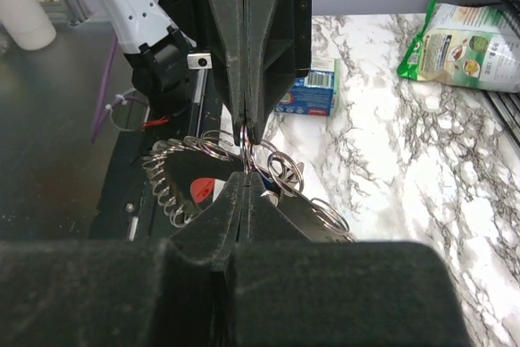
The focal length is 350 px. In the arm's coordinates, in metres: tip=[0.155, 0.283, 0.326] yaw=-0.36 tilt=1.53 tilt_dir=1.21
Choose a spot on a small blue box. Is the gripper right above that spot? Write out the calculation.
Small blue box: pixel (313, 96)
Where the gripper would land: (259, 321)
Error right in the picture ≈ 0.085 m
Error up in the picture ≈ 0.299 m
Picture right, in the arm's axes = (cos(yaw), sin(yaw)) = (cos(-0.36), sin(-0.36)) = (0.936, -0.352)
Picture up, in the arm's axes = (-sin(yaw), cos(yaw)) = (0.352, 0.936)
Move = error right · picture right + error up · picture up = 0.085 · (0.936, -0.352) + 0.299 · (0.352, 0.936) = (0.185, 0.250) m
Goal = tip + move = (0.155, 0.283) + (0.185, 0.250) = (0.340, 0.533) m
Distance to move = √(0.185² + 0.250²) = 0.311 m
Lined up (within 0.02 m)? 0.311 ≥ 0.02, so no
